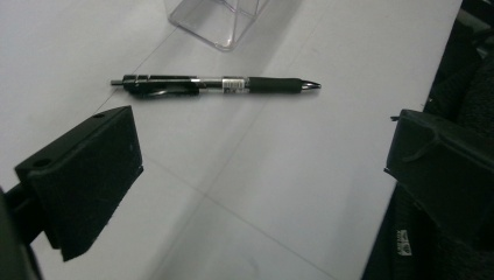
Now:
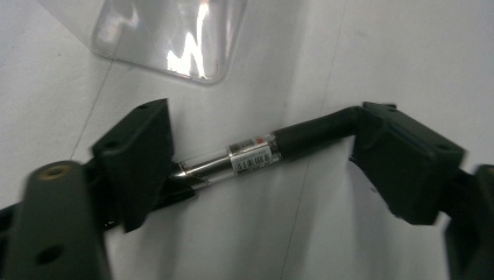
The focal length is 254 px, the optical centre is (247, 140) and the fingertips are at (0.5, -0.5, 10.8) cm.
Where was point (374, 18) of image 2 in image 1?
[325, 44]
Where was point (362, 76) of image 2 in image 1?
[309, 70]
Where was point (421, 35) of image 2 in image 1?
[349, 60]
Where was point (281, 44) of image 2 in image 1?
[268, 43]
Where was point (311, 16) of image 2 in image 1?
[289, 35]
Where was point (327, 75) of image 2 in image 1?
[289, 64]
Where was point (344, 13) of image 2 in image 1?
[308, 38]
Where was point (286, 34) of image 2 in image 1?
[272, 39]
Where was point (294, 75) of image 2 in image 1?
[271, 59]
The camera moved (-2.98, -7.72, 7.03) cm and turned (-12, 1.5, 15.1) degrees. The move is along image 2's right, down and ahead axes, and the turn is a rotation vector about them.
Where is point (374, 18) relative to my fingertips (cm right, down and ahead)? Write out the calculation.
Same point in image 1: (325, 44)
Lens distortion: small
With the camera's turn undone = (325, 44) rotated by (12, -1.5, -15.1) degrees = (288, -41)
Disparity in x = 288 - 374 = -86 px
Pixels from centre = 288 - 247 = 41 px
Depth = (focal length × move right - pixels from centre × move ahead) / disparity = (254 × (-2.98) - 41 × 7.03) / (-86) = (-756.92 - 288.23) / (-86) = -1045.15 / (-86) = 12.2 cm
Right of the camera = (x - centre x) × depth / focal length = (374 - 247) × 12.2 / 254 = 6.1 cm
Down from the camera = (y - centre y) × depth / focal length = (18 - 140) × 12.2 / 254 = -5.9 cm
From the fingertips = (right, down, depth) - fingertips = (6.1, -5.9, 12.2) - (0.5, -0.5, 10.8) = (5.6, -5.4, 1.4) cm
Is that point where the fingertips would close? no
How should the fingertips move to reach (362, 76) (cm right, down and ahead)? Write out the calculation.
Same point in image 1: (309, 70)
Lens distortion: small
With the camera's turn undone = (309, 70) rotated by (12, -1.5, -15.1) degrees = (278, -5)
Disparity in x = 278 - 362 = -84 px
Pixels from centre = 278 - 247 = 31 px
Depth = (focal length × move right - pixels from centre × move ahead) / disparity = (254 × (-2.98) - 31 × 7.03) / (-84) = (-756.92 - 217.93) / (-84) = -974.85 / (-84) = 11.6 cm
Right of the camera = (x - centre x) × depth / focal length = (362 - 247) × 11.6 / 254 = 5.3 cm
Down from the camera = (y - centre y) × depth / focal length = (76 - 140) × 11.6 / 254 = -2.9 cm
From the fingertips = (right, down, depth) - fingertips = (5.3, -2.9, 11.6) - (0.5, -0.5, 10.8) = (4.8, -2.4, 0.8) cm
Is that point where the fingertips would close? no
